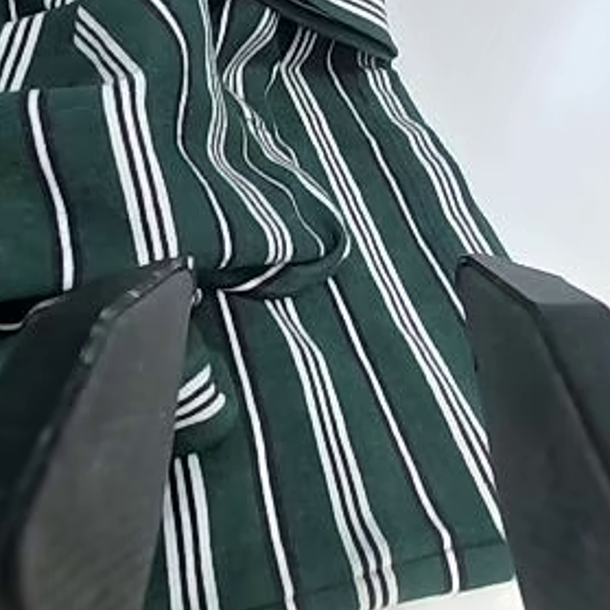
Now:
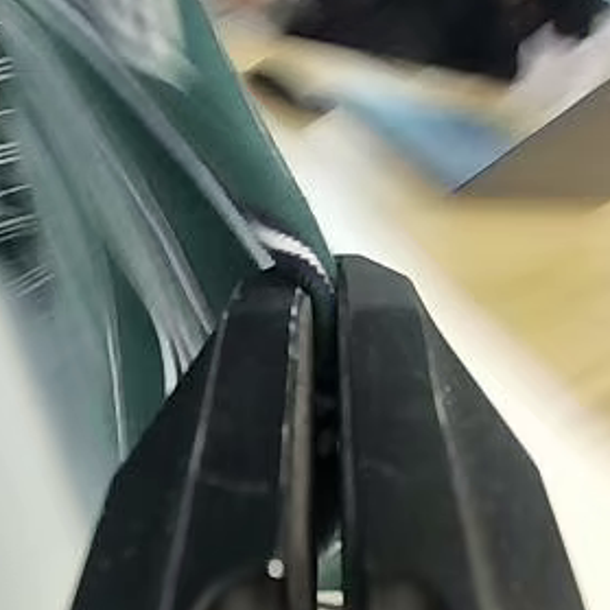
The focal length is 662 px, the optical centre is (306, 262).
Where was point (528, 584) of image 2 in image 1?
on the gripper
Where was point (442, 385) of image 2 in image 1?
on the gripper
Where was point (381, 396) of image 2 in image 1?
on the gripper
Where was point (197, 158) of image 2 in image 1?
moved
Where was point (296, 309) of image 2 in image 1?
on the gripper
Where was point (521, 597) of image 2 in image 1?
on the gripper
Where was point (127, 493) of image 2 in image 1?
on the gripper
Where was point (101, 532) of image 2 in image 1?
on the gripper
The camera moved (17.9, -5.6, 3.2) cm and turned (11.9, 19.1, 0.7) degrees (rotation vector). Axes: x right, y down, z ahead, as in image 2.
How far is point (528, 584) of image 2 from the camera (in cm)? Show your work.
Match in image 1: it moves with the camera, so can't triangulate
Estimated depth: about 5.5 cm
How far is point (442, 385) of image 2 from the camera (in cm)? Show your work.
Match in image 1: it moves with the camera, so can't triangulate
Estimated depth: about 6.7 cm
